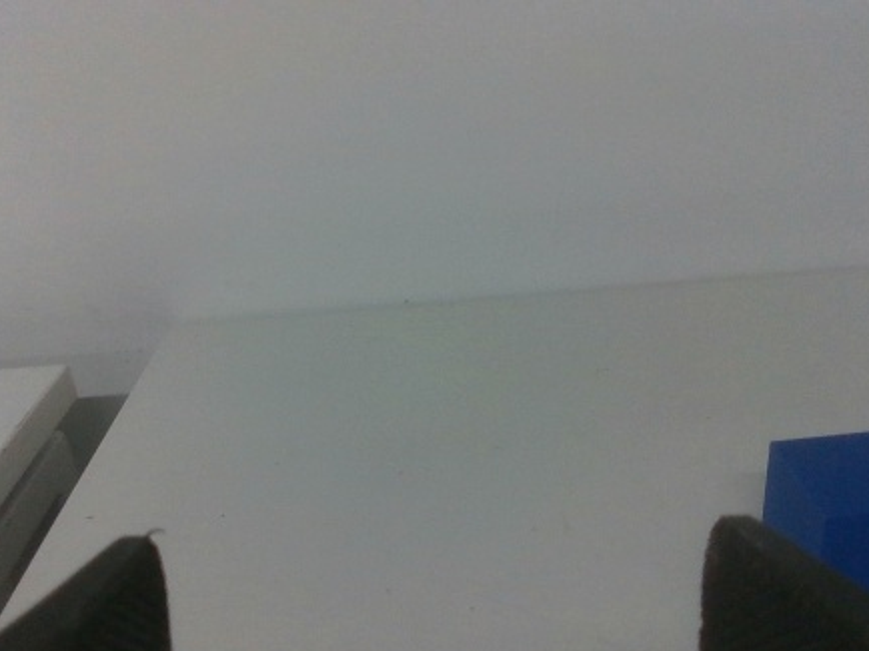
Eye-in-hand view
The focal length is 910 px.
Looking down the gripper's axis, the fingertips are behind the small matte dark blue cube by 179 millimeters.
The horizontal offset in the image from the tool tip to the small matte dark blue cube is 158 millimeters right.
